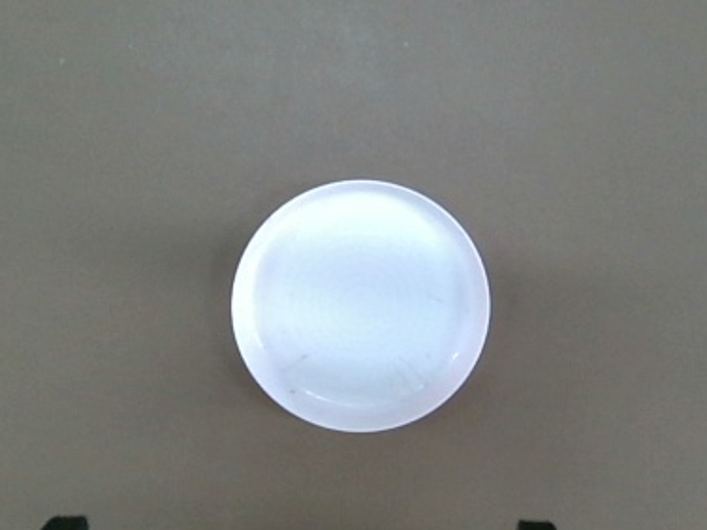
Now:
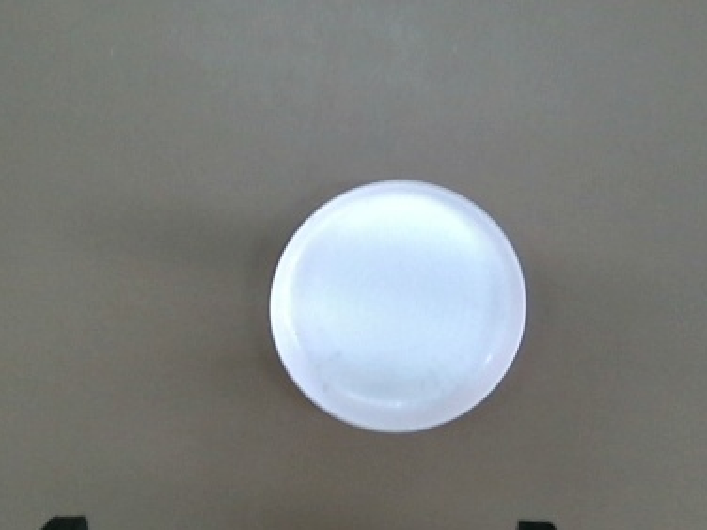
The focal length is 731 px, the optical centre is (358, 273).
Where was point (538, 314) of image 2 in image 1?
[503, 308]
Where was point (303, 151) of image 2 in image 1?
[258, 154]
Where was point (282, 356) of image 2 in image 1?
[247, 361]
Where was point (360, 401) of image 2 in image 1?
[328, 403]
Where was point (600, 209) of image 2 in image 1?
[560, 199]
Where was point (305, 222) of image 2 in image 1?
[262, 226]
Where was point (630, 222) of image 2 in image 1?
[592, 211]
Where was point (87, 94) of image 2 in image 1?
[39, 107]
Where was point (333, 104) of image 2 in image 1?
[286, 106]
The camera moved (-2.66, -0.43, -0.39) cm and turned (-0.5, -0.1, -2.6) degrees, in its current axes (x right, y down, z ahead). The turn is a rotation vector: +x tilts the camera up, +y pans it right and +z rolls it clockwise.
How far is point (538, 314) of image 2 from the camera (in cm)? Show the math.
Same point in image 1: (503, 308)
Lens distortion: small
Without the rotation = (503, 308) rotated by (0.5, 0.1, 2.6) degrees = (503, 308)
Parallax in x = 503 − 538 = -35 px
Pixels from centre = 503 − 358 = 145 px
Depth = (focal length × move right − pixels from centre × move ahead) ÷ parallax = (731 × (-2.66) − 145 × (-0.39)) ÷ (-35) = (-1944.46 − (-56.55)) ÷ (-35) = -1887.91 ÷ (-35) = 53.9 cm
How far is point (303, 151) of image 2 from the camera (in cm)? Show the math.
Same point in image 1: (258, 154)
Lens distortion: small
Without the rotation = (258, 154) rotated by (0.5, 0.1, 2.6) degrees = (265, 143)
Parallax in x = 265 − 303 = -38 px
Pixels from centre = 265 − 358 = -93 px
Depth = (focal length × move right − pixels from centre × move ahead) ÷ parallax = (731 × (-2.66) − (-93) × (-0.39)) ÷ (-38) = (-1944.46 − 36.27) ÷ (-38) = -1980.73 ÷ (-38) = 52.1 cm
